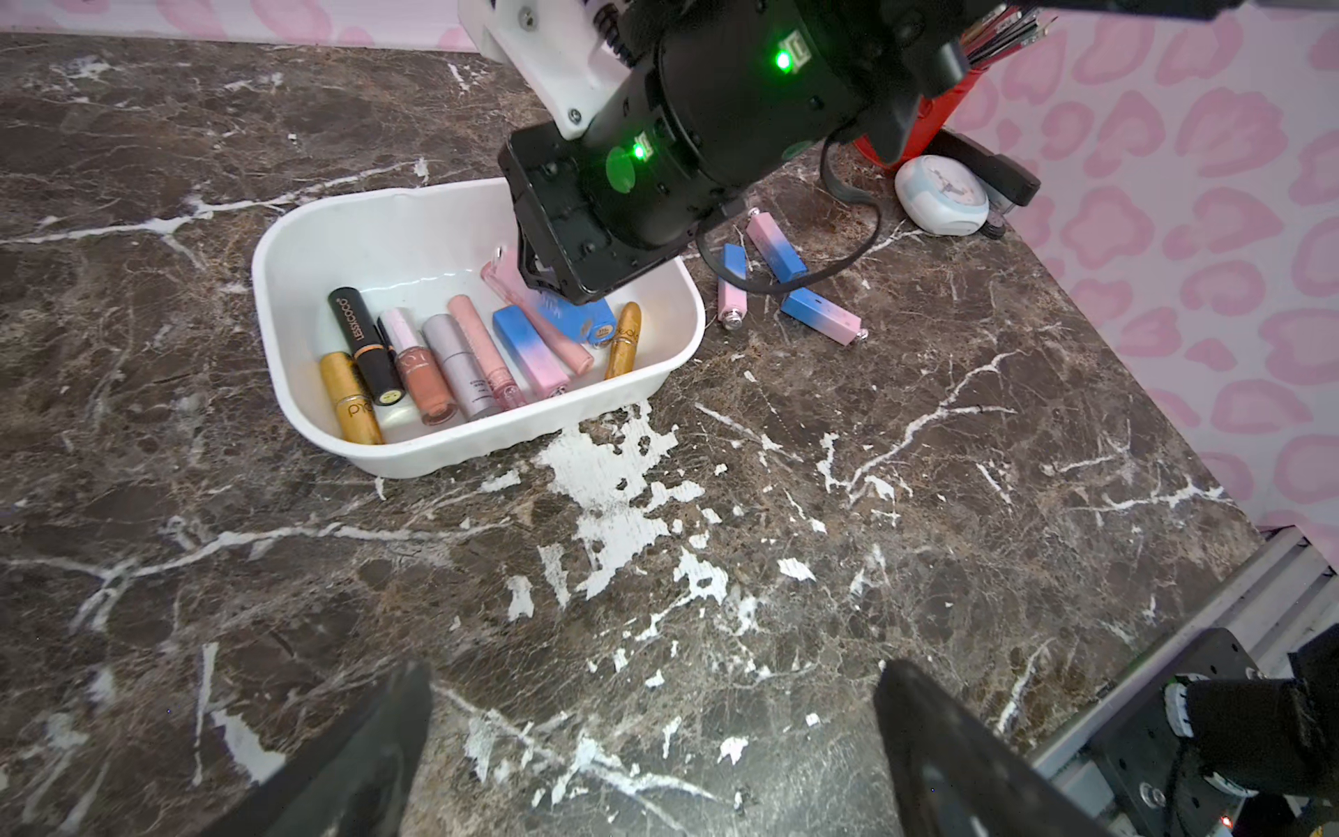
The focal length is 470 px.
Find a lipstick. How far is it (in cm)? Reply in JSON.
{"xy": [365, 341], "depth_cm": 29.4}
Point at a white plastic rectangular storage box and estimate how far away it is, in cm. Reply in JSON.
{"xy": [406, 245], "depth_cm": 32.0}
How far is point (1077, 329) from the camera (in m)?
0.544
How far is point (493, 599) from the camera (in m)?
0.269
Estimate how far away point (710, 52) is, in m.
0.137
